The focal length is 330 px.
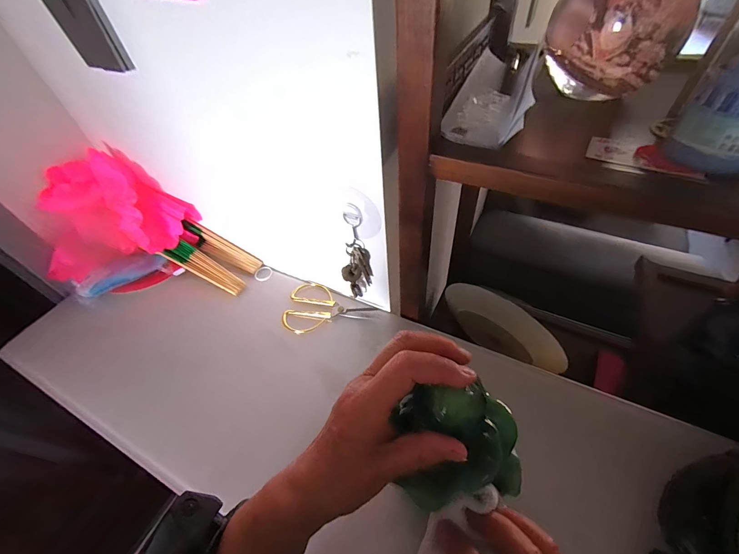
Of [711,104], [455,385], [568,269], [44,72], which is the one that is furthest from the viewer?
[568,269]

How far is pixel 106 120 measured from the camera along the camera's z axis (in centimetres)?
60.7

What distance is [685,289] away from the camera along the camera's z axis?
0.52m

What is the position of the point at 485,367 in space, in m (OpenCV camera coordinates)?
(0.176, 0.139, 0.500)

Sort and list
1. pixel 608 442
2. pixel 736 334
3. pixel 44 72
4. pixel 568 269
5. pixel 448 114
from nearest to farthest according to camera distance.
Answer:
pixel 448 114 < pixel 608 442 < pixel 736 334 < pixel 44 72 < pixel 568 269

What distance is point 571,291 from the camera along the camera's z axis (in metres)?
1.27

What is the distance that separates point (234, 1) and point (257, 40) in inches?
3.12

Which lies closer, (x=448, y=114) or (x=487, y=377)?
(x=448, y=114)

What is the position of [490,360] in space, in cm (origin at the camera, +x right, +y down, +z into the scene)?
(18.5, 13.0, 50.4)

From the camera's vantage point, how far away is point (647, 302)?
576 millimetres

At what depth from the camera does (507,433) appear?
0.820ft

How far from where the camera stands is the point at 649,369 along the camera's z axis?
566 millimetres

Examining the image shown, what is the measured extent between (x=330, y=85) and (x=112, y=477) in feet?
4.37

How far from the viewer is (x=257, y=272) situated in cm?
62.6

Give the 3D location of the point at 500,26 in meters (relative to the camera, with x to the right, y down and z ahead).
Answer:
(0.177, -0.338, 0.453)

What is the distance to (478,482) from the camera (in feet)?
0.76

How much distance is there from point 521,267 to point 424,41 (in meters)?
1.32

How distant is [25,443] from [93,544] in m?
0.42

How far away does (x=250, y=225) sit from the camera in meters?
0.93

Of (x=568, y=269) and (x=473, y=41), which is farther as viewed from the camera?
(x=568, y=269)

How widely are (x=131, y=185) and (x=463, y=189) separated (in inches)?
25.02

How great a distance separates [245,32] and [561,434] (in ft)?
2.77

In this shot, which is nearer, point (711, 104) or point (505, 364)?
point (711, 104)
